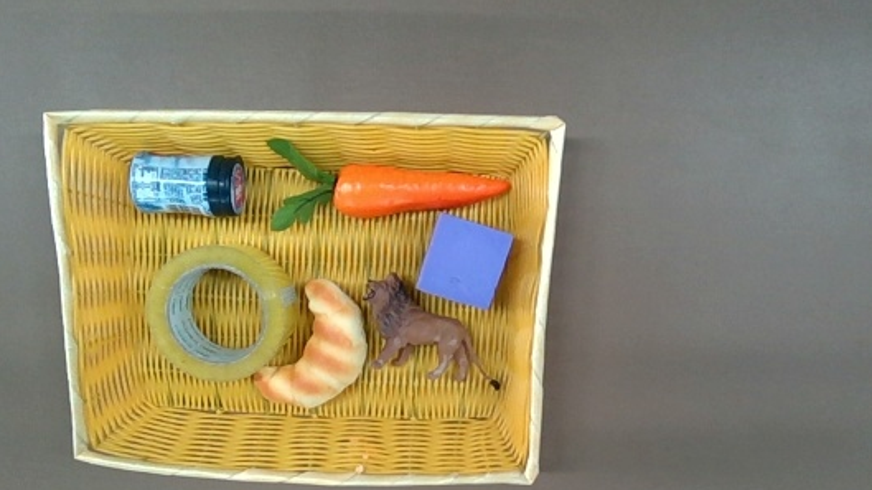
Prompt: Is the pixel column number of the tape higher than that of the image's centre column?
Response: No

Prompt: If a hand at the photo's centre retreats from the tape, does it go left or right?
Response: Right

